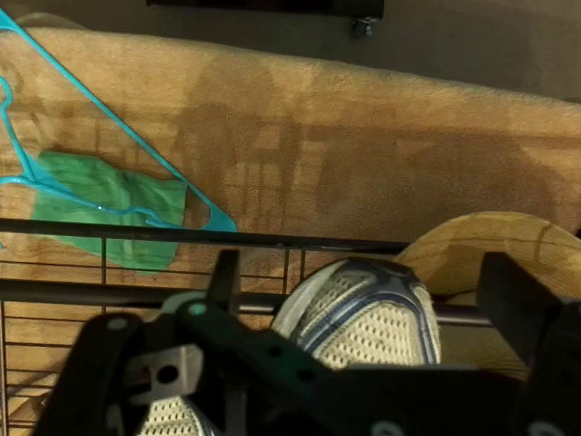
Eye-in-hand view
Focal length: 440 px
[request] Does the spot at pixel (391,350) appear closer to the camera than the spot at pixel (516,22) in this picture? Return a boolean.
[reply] True
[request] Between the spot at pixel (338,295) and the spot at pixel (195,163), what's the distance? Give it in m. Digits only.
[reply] 0.39
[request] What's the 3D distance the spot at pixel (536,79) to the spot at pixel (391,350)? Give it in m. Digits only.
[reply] 1.35
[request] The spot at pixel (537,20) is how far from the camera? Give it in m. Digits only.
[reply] 1.29
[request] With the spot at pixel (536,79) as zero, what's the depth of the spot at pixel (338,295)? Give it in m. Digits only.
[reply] -1.08
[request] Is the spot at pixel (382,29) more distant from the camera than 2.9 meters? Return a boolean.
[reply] False
